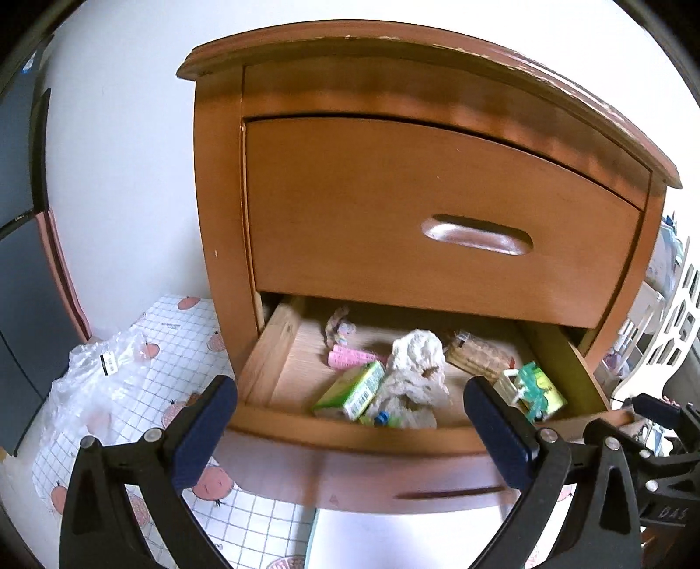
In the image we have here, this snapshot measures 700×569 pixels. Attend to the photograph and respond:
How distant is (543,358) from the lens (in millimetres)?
305

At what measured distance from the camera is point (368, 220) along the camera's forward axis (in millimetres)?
194

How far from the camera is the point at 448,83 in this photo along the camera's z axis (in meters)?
0.128

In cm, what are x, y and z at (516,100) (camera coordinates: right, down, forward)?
(12.0, -14.4, 12.3)

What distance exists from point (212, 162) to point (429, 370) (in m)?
0.274

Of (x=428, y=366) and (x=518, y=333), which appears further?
(x=518, y=333)

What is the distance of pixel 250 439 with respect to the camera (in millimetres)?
129

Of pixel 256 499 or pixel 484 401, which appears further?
pixel 256 499

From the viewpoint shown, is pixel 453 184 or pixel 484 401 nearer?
pixel 484 401

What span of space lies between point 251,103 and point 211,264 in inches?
5.65

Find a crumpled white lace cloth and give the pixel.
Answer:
[415, 363]

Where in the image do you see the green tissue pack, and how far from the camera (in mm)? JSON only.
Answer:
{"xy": [352, 389], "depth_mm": 222}

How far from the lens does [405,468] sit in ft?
0.424

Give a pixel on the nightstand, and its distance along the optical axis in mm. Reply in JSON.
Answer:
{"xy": [218, 219], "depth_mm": 199}

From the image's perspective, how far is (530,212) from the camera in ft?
0.554

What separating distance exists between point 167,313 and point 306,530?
2.100 ft

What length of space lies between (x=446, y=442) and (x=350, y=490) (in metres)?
0.086

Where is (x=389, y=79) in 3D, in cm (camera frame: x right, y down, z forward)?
(2.7, -14.8, 13.3)

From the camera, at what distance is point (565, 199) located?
155 millimetres

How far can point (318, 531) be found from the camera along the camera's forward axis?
258mm
